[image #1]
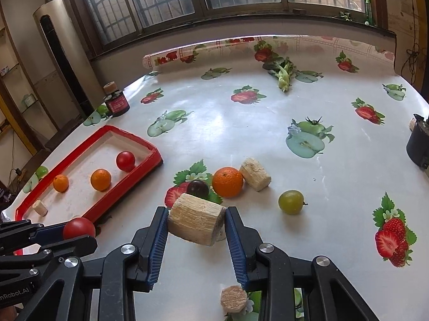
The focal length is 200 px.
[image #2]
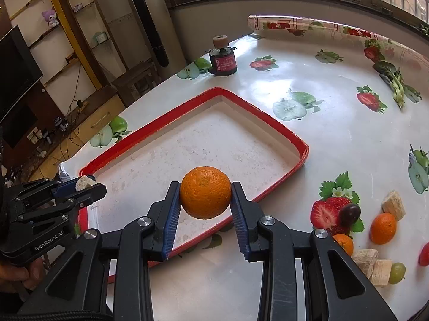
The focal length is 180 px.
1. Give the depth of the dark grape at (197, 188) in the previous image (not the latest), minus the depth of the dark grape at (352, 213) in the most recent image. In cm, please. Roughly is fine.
9 cm
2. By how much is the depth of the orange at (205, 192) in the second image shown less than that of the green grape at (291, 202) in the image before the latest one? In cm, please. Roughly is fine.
8 cm
